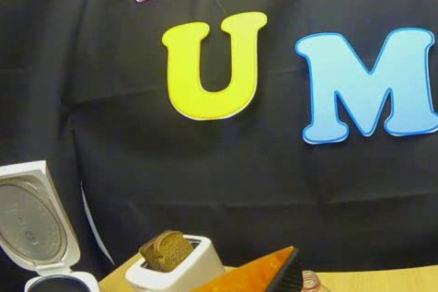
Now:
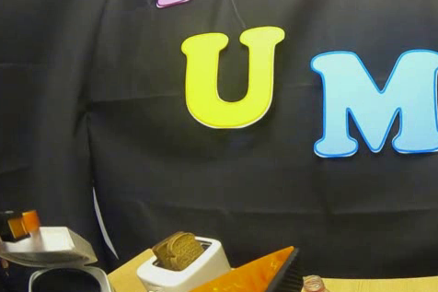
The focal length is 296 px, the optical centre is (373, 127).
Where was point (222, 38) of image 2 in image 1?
[203, 27]
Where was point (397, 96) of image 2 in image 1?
[386, 76]
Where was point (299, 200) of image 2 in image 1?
[291, 191]
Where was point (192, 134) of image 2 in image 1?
[178, 129]
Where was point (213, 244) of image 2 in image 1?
[202, 242]
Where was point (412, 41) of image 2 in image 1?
[400, 20]
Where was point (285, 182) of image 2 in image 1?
[275, 173]
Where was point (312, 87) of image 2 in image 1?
[298, 72]
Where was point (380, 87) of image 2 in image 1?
[369, 68]
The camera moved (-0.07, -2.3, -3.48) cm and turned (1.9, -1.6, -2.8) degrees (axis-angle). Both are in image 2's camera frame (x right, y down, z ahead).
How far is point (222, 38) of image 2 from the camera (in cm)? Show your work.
Same point in image 1: (203, 27)
Lens distortion: too large to triangulate
Estimated depth ≈ 73.9 cm
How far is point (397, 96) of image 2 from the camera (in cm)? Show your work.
Same point in image 1: (386, 76)
Lens distortion: too large to triangulate
Estimated depth ≈ 75.0 cm
